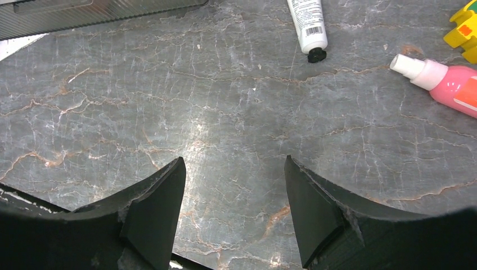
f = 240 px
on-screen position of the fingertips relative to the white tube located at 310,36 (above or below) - Below
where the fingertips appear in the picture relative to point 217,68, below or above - Below
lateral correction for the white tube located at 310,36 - Right
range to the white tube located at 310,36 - 22.6 cm
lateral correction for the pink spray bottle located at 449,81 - Right: 17.5 cm
